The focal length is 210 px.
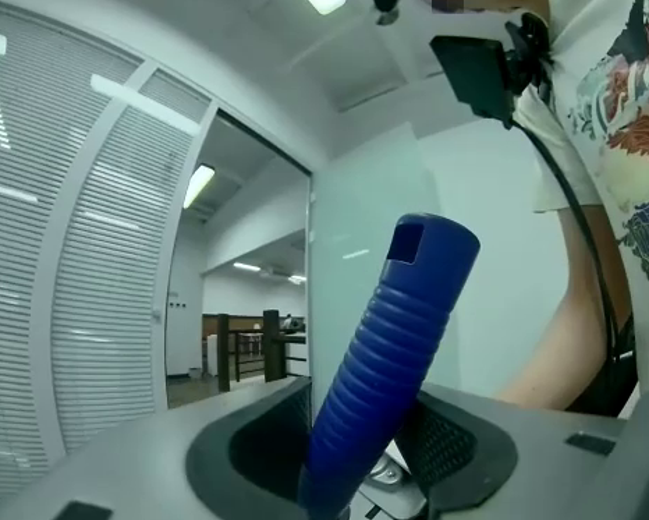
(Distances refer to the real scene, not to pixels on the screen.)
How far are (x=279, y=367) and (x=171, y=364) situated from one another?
10.195ft

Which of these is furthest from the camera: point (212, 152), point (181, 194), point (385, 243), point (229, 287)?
point (229, 287)

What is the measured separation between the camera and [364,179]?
1.40 m

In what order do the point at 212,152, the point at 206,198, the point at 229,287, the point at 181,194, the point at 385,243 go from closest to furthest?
the point at 181,194, the point at 385,243, the point at 212,152, the point at 206,198, the point at 229,287

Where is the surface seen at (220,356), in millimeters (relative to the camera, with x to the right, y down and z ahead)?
(-1795, 1597, 3223)

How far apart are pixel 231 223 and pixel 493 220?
13.199 ft

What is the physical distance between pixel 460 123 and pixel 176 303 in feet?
18.00

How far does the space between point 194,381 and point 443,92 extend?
234.68 inches

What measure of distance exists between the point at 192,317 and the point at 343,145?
4.52m

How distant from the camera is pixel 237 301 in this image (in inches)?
192.70

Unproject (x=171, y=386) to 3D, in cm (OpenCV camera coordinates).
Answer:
(-288.4, 226.0, 310.6)

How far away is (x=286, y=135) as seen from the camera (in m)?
1.57

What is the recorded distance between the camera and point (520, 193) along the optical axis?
0.98 m

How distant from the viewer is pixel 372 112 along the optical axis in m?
2.18

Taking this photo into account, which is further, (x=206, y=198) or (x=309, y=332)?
(x=206, y=198)

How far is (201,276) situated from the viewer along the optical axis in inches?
181.10

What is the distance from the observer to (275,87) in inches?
61.23

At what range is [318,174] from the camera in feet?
5.72

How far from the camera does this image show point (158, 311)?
0.76 metres

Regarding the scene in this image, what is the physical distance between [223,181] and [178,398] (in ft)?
12.32

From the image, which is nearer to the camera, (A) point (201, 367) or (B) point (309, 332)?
(B) point (309, 332)

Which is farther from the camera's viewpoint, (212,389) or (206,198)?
(206,198)

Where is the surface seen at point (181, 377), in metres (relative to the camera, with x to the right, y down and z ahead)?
(-3.097, 2.404, 3.704)
